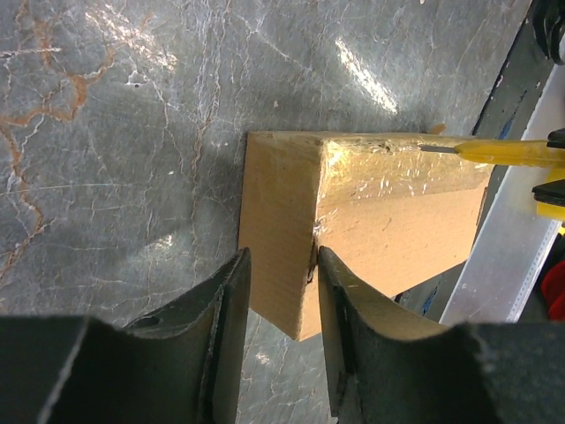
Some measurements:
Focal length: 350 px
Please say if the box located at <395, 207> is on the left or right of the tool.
That's right.
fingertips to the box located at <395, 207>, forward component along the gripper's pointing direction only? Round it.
Around 4 cm forward.
